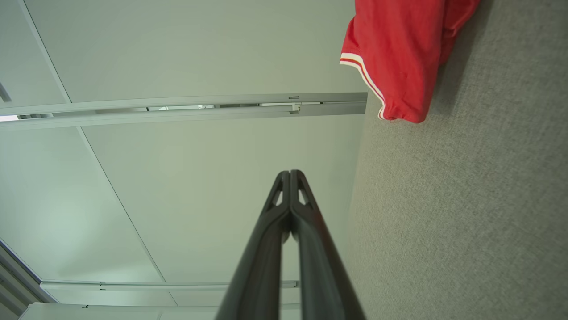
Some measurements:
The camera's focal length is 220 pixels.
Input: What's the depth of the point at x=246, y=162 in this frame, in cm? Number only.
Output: 60.5
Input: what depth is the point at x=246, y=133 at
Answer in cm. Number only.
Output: 58.4
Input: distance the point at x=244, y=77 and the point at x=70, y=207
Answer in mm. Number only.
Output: 714
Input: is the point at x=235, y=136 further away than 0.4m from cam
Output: Yep.
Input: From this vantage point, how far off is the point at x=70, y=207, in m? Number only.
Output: 0.685
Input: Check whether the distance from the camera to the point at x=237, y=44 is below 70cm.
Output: Yep.
